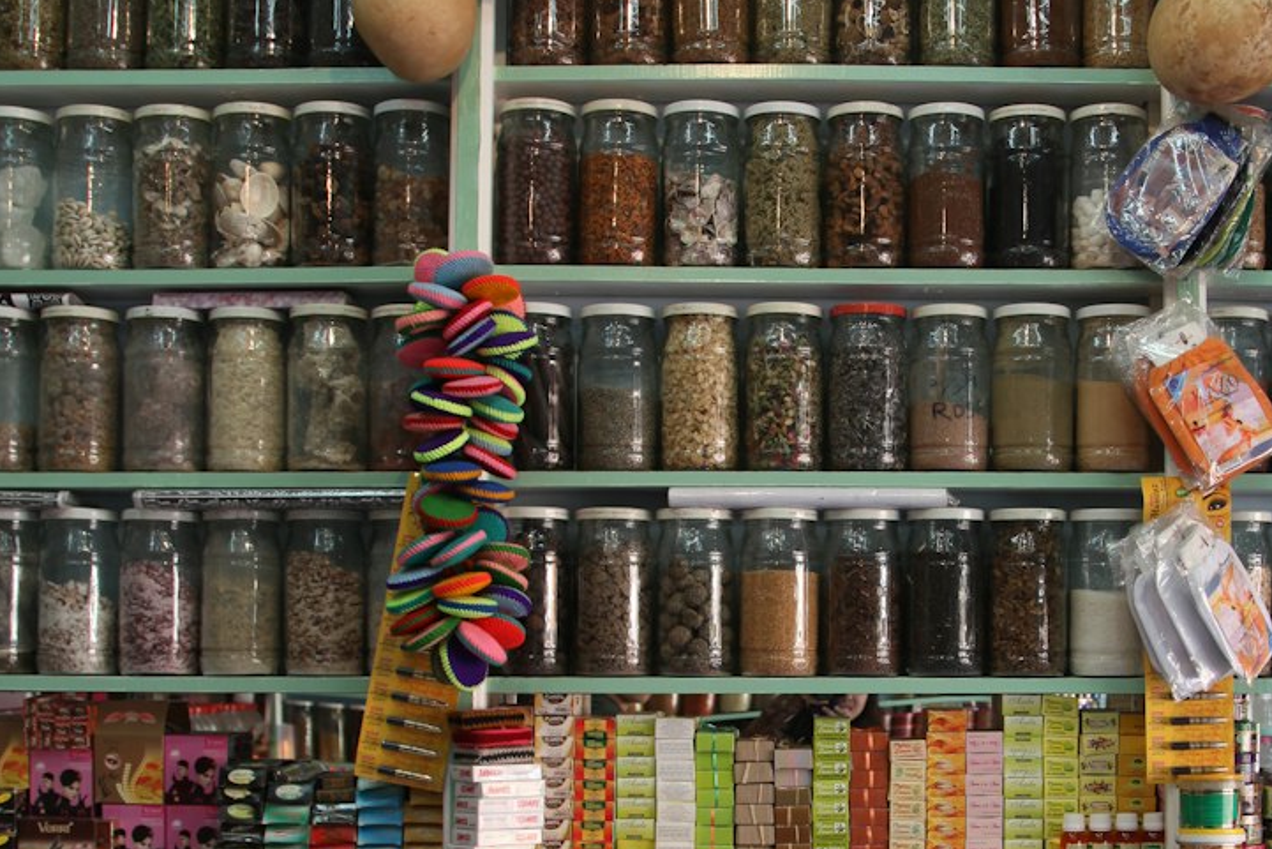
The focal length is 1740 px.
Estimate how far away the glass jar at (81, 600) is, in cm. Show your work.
Edge pixels: (77, 504), (75, 675)
Actual span ~ 25.0 cm
Apparent span = sqrt((77 - 75)**2 + (675 - 504)**2) = 171 px
Distance = focal length * actual span / apparent span = 1740 * 25.0 / 171 = 254.4 cm
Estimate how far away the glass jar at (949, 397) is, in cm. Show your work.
Edge pixels: (949, 303), (949, 470)
Actual span ~ 24.0 cm
Apparent span = 470 - 303 = 167 px
Distance = focal length * actual span / apparent span = 1740 * 24.0 / 167 = 250.1 cm
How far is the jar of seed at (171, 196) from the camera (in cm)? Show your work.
Edge pixels: (171, 103), (171, 268)
Actual span ~ 24.0 cm
Apparent span = 268 - 103 = 165 px
Distance = focal length * actual span / apparent span = 1740 * 24.0 / 165 = 253.1 cm
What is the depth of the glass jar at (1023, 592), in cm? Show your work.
Edge pixels: (1028, 509), (1028, 676)
Actual span ~ 23.9 cm
Apparent span = 676 - 509 = 167 px
Distance = focal length * actual span / apparent span = 1740 * 23.9 / 167 = 249.0 cm
